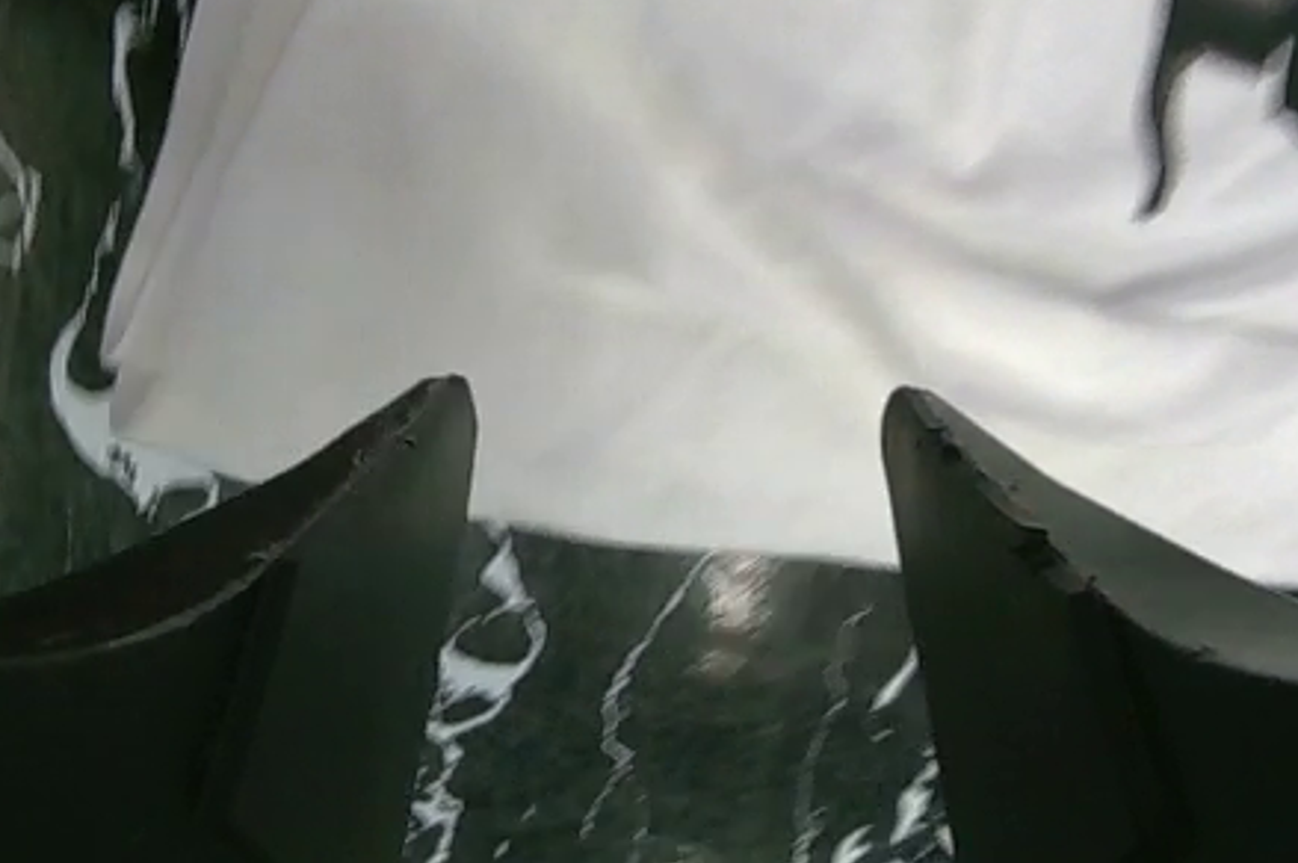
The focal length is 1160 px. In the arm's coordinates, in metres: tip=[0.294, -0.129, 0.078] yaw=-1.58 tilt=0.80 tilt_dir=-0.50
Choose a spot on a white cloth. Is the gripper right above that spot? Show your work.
White cloth: pixel (666, 69)
Spot straight below the gripper: (513, 309)
Offset right in the picture: about 0.030 m
Offset up in the picture: about 0.043 m
Picture right, in the arm's axes = (cos(yaw), sin(yaw)) = (cos(-1.58), sin(-1.58)) = (-0.009, -1.000)
Picture up, in the arm's axes = (-sin(yaw), cos(yaw)) = (1.000, -0.009)
Move = offset right * picture right + offset up * picture up = 0.030 * (-0.009, -1.000) + 0.043 * (1.000, -0.009) = (0.043, -0.030) m
New position = tip + move = (0.294, -0.129) + (0.043, -0.030) = (0.337, -0.159) m
Distance to move = sqrt(0.043^2 + (-0.030)^2) = 0.052 m
Lined up (within 0.02 m)? 0.052 >= 0.02, so no
